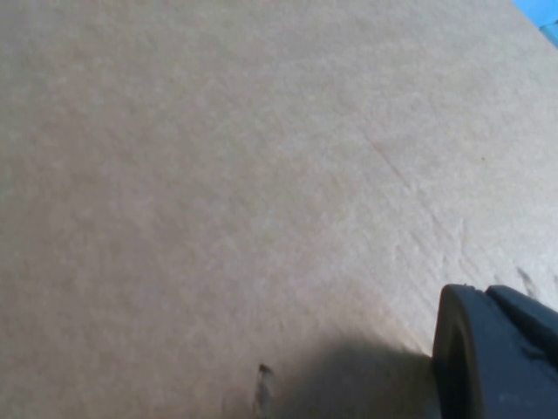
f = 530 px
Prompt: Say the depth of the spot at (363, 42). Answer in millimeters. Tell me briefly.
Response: Relative to the camera, the spot at (363, 42) sits at a depth of 194 millimeters.

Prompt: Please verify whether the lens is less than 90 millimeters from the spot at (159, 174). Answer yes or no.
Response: no

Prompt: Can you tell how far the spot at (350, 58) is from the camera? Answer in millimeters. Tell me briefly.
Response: Seen from the camera, the spot at (350, 58) lies at a depth of 186 millimeters.

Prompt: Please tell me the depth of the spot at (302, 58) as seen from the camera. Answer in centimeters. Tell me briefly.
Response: The distance between the lens and the spot at (302, 58) is 17.5 centimeters.

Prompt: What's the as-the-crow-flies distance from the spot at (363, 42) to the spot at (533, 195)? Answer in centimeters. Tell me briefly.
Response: Straight-line distance, the spot at (363, 42) to the spot at (533, 195): 8.1 centimeters.

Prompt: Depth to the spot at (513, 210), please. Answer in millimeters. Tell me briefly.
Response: From where the picture was taken, the spot at (513, 210) is about 177 millimeters away.

